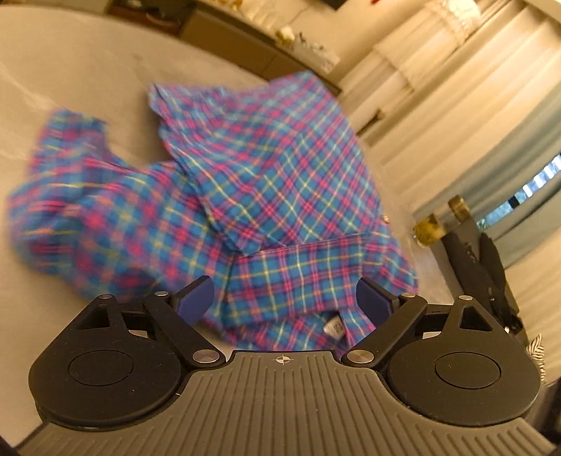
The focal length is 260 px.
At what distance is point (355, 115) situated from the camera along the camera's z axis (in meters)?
2.021

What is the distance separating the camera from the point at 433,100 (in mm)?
1756

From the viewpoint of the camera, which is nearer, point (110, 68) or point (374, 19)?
point (110, 68)

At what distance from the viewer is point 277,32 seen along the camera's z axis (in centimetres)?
153.9

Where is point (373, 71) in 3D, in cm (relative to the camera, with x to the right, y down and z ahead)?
(71.2, -125.0, 177.9)

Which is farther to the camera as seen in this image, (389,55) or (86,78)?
(389,55)

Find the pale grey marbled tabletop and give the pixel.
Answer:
[81, 74]

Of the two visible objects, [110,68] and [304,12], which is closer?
[110,68]

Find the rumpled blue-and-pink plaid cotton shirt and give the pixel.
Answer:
(267, 182)

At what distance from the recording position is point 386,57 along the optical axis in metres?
1.677

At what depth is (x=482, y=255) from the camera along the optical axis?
1.209 m

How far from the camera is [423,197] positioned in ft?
6.024

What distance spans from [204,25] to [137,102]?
4.191 feet

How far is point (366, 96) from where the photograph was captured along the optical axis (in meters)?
1.880

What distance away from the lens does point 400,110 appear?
1960 millimetres

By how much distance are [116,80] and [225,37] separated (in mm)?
1280

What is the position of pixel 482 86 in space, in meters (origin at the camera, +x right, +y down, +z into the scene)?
(1.600, -1.137, 1.459)

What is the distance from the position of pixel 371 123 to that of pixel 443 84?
0.773 meters

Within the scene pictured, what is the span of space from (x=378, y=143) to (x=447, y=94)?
0.775 meters
